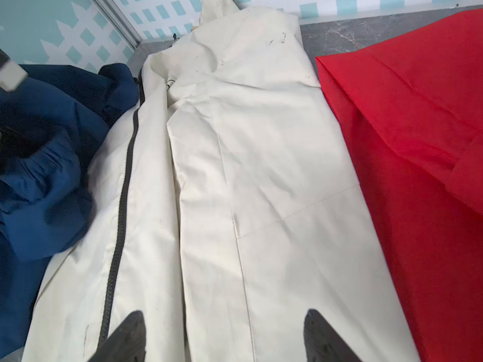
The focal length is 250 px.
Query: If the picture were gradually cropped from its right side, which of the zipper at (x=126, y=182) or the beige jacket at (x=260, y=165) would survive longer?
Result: the zipper
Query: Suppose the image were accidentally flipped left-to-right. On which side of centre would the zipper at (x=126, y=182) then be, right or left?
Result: right
